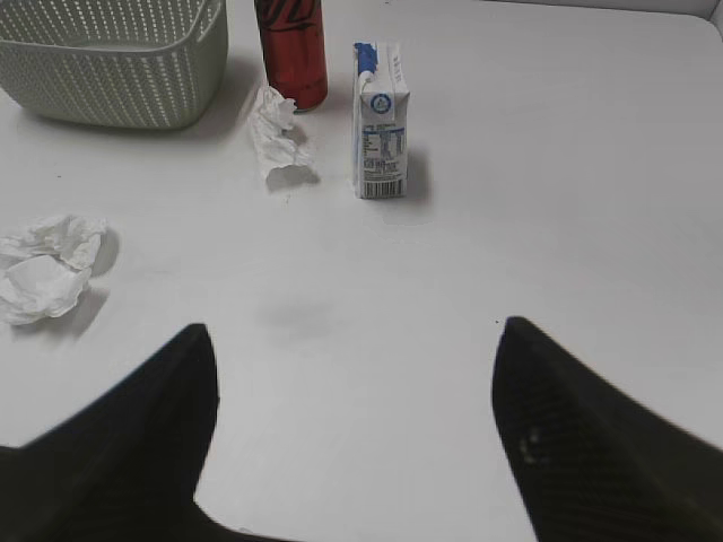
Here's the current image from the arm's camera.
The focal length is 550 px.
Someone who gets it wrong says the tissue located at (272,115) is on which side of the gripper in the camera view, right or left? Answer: Right.
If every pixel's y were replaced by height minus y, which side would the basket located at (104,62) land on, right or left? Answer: Left.
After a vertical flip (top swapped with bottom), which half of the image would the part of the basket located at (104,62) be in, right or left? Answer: Left.
